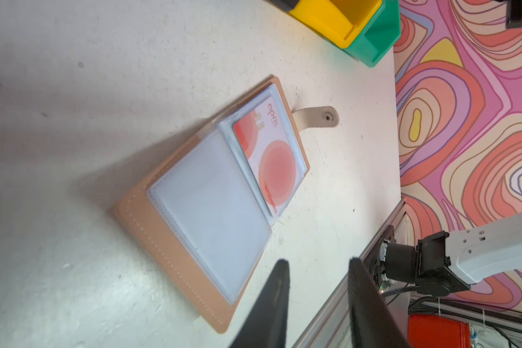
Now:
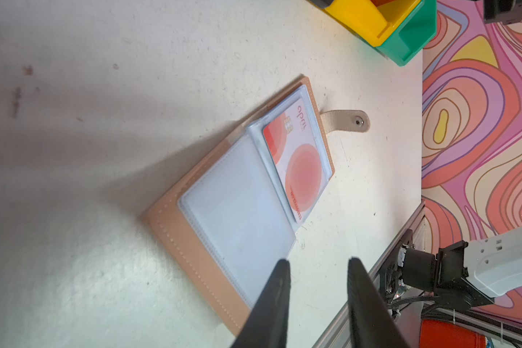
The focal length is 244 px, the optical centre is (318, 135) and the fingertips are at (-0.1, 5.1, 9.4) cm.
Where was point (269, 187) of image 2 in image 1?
[241, 181]
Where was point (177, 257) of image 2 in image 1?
[148, 246]
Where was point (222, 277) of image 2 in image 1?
[196, 267]
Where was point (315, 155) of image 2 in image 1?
[288, 151]
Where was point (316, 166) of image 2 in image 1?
[290, 162]
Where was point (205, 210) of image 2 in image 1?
[176, 202]
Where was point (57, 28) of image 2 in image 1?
[19, 28]
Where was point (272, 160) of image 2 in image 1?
[244, 155]
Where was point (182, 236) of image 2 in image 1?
[152, 226]
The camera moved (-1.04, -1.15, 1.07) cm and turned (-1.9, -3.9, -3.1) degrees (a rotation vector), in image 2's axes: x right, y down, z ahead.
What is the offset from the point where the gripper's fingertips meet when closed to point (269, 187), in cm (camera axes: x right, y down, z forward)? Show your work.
Same point in image 1: (241, 181)
Lens distortion: small
Corrected for the turn = (241, 181) rotated by (1.9, 3.9, 3.1) degrees = (257, 168)
Disparity in y = 168 - 187 = -19 px
Pixels from centre = 168 - 135 = 33 px
Depth = (focal length * move down - pixels from centre * move ahead) / disparity = (244 * (-1.15) - 33 * 1.07) / (-19) = (-280.6 - 35.31) / (-19) = -315.91 / (-19) = 16.6 cm
Right of the camera: about -3.4 cm
Down from the camera: about 3.3 cm
From the fingertips = (right, down, depth) - fingertips = (-3.4, 3.3, 16.6) - (-0.1, 5.1, 9.4) = (-3.3, -1.8, 7.2) cm
Between the fingers? no
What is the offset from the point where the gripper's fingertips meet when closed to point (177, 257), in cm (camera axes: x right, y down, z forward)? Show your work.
Same point in image 1: (148, 246)
Lens distortion: small
Corrected for the turn = (148, 246) rotated by (1.9, 3.9, 3.1) degrees = (169, 223)
Disparity in y = 223 - 257 = -34 px
Pixels from centre = 223 - 135 = 88 px
Depth = (focal length * move down - pixels from centre * move ahead) / disparity = (244 * (-1.15) - 88 * 1.07) / (-34) = (-280.6 - 94.16) / (-34) = -374.76 / (-34) = 11.0 cm
Right of the camera: about -6.4 cm
Down from the camera: about 5.2 cm
From the fingertips = (right, down, depth) - fingertips = (-6.4, 5.2, 11.0) - (-0.1, 5.1, 9.4) = (-6.3, 0.1, 1.6) cm
Between the fingers? no
